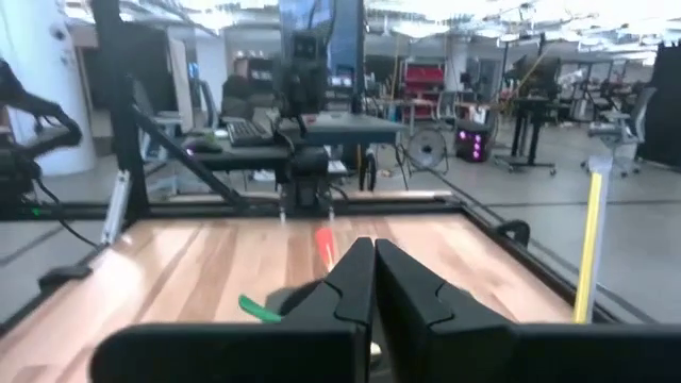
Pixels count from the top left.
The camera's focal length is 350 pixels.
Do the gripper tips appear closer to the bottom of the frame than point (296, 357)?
No.

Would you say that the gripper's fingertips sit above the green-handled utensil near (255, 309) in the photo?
Yes.

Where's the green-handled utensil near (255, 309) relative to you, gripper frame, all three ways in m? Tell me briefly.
Travel 0.090 m left, 0.154 m down and 0.164 m forward.

